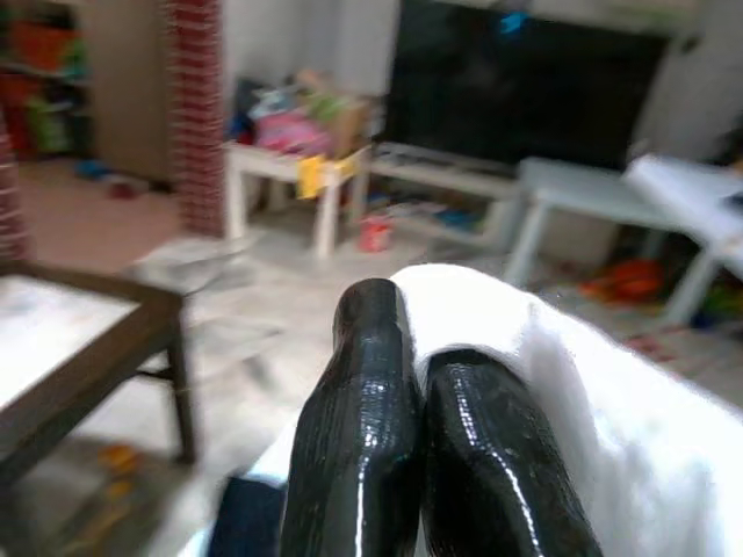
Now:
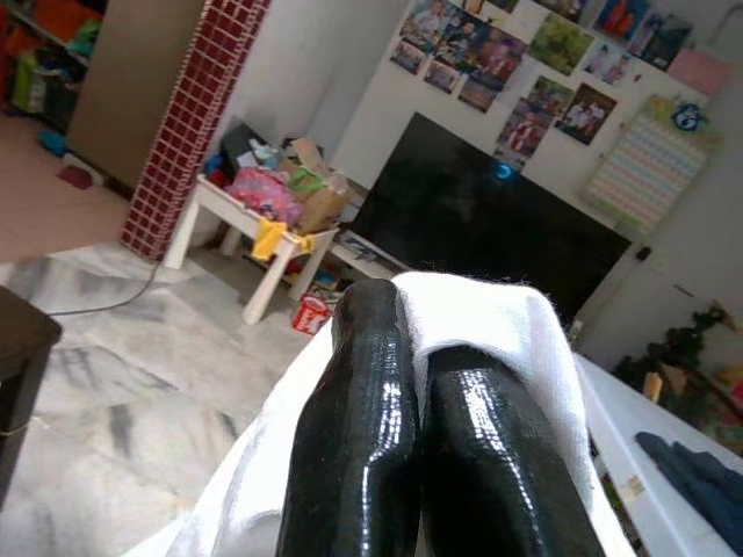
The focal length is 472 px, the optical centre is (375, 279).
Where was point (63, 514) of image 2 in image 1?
[247, 446]
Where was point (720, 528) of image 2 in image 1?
out of view
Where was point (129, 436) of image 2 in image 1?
[270, 378]
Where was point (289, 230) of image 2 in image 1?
[326, 160]
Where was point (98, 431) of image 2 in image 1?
[243, 381]
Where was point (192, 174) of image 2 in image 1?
[219, 145]
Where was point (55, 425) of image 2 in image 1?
[208, 387]
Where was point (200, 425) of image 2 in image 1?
[320, 353]
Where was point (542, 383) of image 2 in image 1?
on the gripper
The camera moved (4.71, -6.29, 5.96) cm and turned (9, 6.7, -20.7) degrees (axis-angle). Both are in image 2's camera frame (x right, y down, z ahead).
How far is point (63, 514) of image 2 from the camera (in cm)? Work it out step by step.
Match in image 1: (247, 446)
Lens distortion: small
Without the rotation = (247, 446) rotated by (-9, -6.7, 20.7) degrees = (104, 469)
Parallax in y = 469 - 514 = -45 px
Pixels from centre = 469 - 279 = 190 px
Depth = (focal length * move down - pixels from centre * move ahead) / parallax = (472 * (-6.29) - 190 * 5.96) / (-45) = (-2968.88 - 1132.4) / (-45) = -4101.28 / (-45) = 91.1 cm
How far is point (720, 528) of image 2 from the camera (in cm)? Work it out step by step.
Match in image 1: out of view, so can't triangulate
Depth ≈ 62.1 cm
